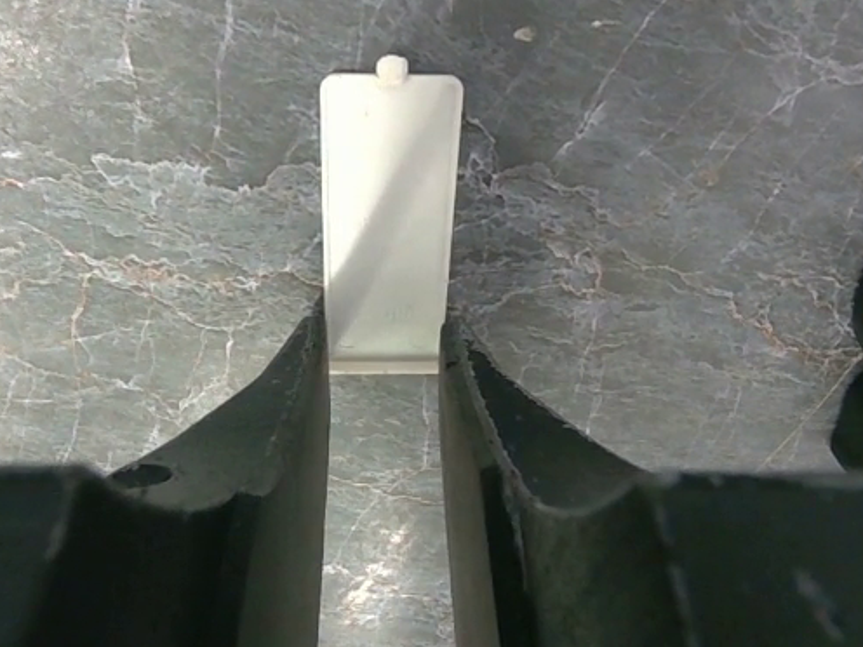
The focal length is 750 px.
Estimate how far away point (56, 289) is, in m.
0.15
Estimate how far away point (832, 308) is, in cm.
15.3
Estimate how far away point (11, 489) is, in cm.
3.4
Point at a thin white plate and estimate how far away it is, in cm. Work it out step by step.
Pixel: (390, 112)
Edges: (324, 214), (453, 214)
Span in pixels = 453 - 324 = 129 px
Physical span ≈ 2.4 cm
Distance from the camera = focal length · physical span / span in pixels = 750 · 2.4 / 129 = 14.0 cm
